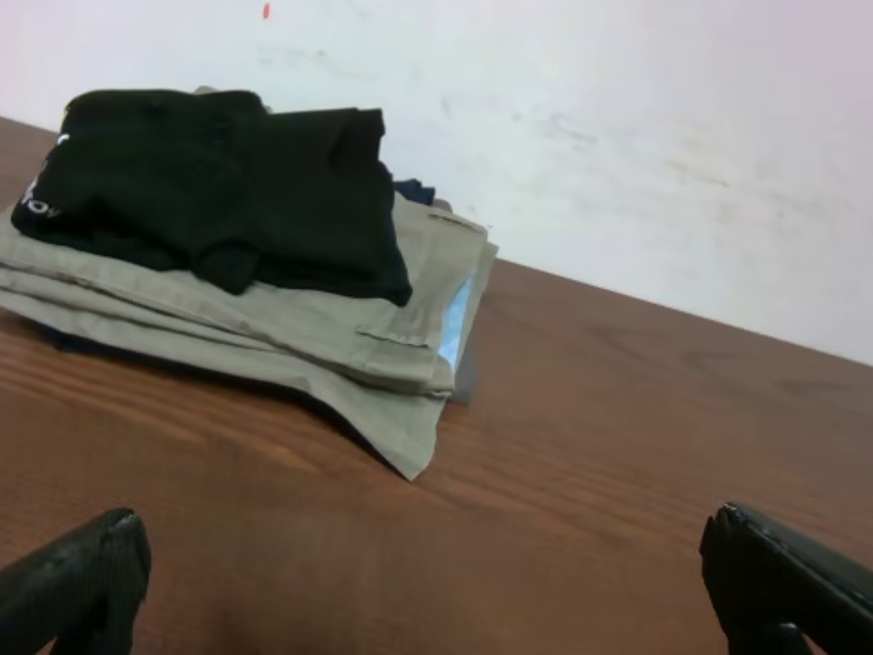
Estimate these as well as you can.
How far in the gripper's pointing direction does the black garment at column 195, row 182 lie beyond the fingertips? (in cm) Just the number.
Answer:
25.4
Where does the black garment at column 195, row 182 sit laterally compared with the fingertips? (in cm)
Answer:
12.7 left
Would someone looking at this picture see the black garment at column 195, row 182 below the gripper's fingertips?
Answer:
no
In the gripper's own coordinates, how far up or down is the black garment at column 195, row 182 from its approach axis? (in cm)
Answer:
0.2 up
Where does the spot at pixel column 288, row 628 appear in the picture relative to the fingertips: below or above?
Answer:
below
